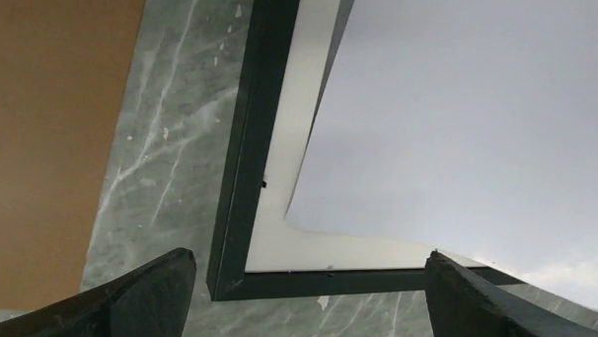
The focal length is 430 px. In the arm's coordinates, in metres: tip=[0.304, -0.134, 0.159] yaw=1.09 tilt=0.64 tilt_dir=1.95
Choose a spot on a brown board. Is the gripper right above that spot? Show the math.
Brown board: pixel (22, 32)
Where the gripper would land: (214, 148)
Offset right in the image ≈ -0.088 m
Offset up in the image ≈ 0.071 m
Image right, in the arm's axes = (cos(yaw), sin(yaw)) = (cos(1.09), sin(1.09)) = (0.462, 0.887)
Image up, in the arm's axes = (-sin(yaw), cos(yaw)) = (-0.887, 0.462)
Move = offset right × image right + offset up × image up = -0.088 × (0.462, 0.887) + 0.071 × (-0.887, 0.462) = (-0.104, -0.045) m
Goal = tip + move = (0.304, -0.134) + (-0.104, -0.045) = (0.200, -0.179) m
Length of the move = √((-0.104)² + (-0.045)²) = 0.113 m
Lined up (within 0.02 m)? 0.113 ≥ 0.02, so no
